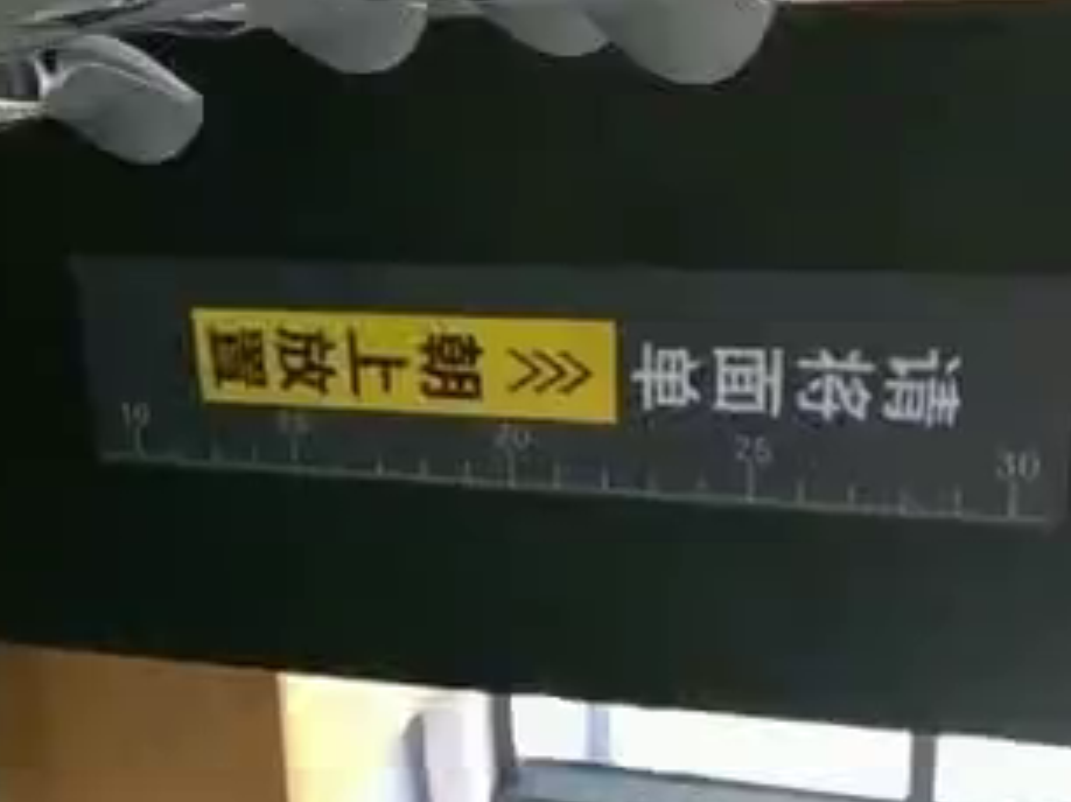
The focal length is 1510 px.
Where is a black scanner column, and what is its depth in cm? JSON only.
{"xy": [1058, 393], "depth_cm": 23.6}
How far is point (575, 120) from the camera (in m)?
0.249
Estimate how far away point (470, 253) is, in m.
0.264
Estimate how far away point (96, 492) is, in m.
0.312
